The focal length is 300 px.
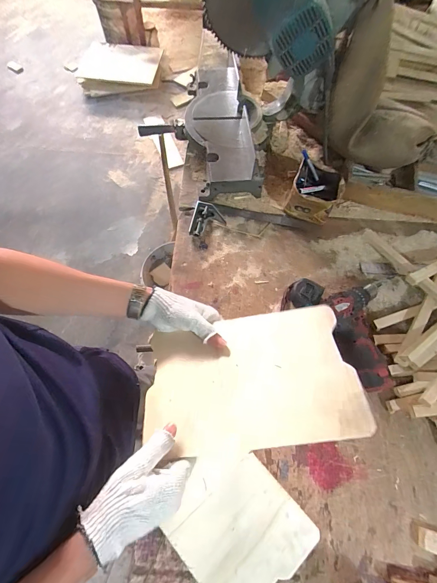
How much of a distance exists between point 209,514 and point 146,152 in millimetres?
1729

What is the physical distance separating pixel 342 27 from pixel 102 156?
5.039ft

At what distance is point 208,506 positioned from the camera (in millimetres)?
484

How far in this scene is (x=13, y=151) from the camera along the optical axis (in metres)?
1.831

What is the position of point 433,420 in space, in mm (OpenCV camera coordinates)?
(390, 234, 537)

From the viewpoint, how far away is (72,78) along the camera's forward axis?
1980 millimetres

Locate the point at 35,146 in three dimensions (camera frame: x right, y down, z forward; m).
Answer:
(-1.122, -0.888, 1.819)

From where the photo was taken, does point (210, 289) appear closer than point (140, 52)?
Yes

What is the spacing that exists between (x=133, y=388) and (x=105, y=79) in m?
2.229

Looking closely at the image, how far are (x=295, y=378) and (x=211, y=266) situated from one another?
13.61 inches

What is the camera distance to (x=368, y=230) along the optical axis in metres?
0.691

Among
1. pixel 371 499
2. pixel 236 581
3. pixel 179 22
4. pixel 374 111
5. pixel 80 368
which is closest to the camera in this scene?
pixel 80 368

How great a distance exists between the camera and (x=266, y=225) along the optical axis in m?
0.715

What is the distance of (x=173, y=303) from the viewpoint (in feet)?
1.496

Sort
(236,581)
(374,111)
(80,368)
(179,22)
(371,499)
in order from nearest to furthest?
(80,368)
(236,581)
(371,499)
(374,111)
(179,22)

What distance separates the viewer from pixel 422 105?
0.695m

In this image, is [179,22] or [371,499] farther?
[179,22]

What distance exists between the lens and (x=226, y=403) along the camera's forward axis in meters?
0.404

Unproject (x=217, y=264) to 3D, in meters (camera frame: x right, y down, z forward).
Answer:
(-0.002, -0.061, 0.679)

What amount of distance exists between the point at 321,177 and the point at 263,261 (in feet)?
0.821

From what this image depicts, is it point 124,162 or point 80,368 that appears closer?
point 80,368

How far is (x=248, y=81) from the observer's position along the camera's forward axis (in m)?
0.924

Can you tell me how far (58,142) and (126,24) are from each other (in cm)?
105.8
